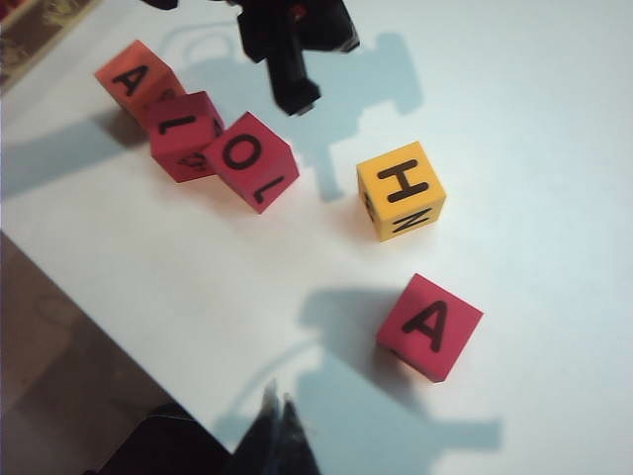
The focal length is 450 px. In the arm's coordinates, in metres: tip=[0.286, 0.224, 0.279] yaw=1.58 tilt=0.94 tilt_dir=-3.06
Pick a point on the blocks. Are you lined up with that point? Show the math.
Blocks: at (237, 152)
Spot straight below the gripper: (346, 417)
Offset right in the image ≈ -0.081 m
Offset up in the image ≈ 0.189 m
Image right, in the arm's axes = (cos(yaw), sin(yaw)) = (cos(1.58), sin(1.58)) = (-0.009, 1.000)
Image up, in the arm's axes = (-sin(yaw), cos(yaw)) = (-1.000, -0.009)
Move = offset right × image right + offset up × image up = -0.081 × (-0.009, 1.000) + 0.189 × (-1.000, -0.009) = (-0.188, -0.083) m
New position = tip + move = (0.286, 0.224) + (-0.188, -0.083) = (0.098, 0.141) m
Distance to move = √((-0.188)² + (-0.083)²) = 0.206 m
Lined up (within 0.02 m)? 0.206 ≥ 0.02, so no
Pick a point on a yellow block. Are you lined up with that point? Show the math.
Yellow block: at (402, 190)
Spot straight below the gripper: (346, 417)
Offset right in the image ≈ 0.044 m
Offset up in the image ≈ 0.153 m
Image right, in the arm's axes = (cos(yaw), sin(yaw)) = (cos(1.58), sin(1.58)) = (-0.009, 1.000)
Image up, in the arm's axes = (-sin(yaw), cos(yaw)) = (-1.000, -0.009)
Move = offset right × image right + offset up × image up = 0.044 × (-0.009, 1.000) + 0.153 × (-1.000, -0.009) = (-0.153, 0.043) m
New position = tip + move = (0.286, 0.224) + (-0.153, 0.043) = (0.133, 0.267) m
Distance to move = √((-0.153)² + 0.043²) = 0.159 m
Lined up (within 0.02 m)? 0.159 ≥ 0.02, so no
